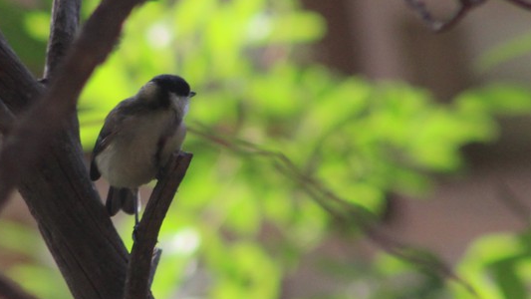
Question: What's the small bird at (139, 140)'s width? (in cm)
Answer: 5.4 cm

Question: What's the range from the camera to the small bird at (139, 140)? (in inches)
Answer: 48.7 in

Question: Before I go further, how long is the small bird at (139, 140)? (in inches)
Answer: 4.3 in

